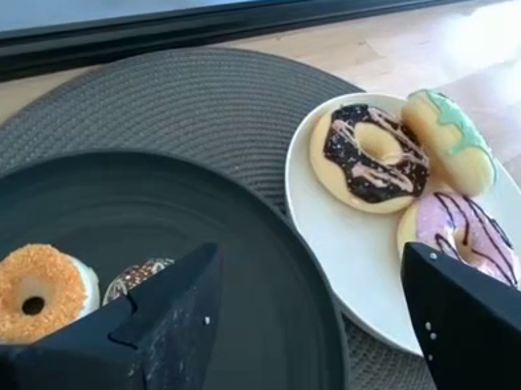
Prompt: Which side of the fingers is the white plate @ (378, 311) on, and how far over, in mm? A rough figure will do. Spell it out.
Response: right: forty-six millimetres

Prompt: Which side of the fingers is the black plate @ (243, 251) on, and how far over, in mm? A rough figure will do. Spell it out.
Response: left: twenty-seven millimetres

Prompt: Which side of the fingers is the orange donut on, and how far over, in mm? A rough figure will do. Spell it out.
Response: left: one hundred ten millimetres

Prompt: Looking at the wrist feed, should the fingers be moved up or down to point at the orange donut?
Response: down

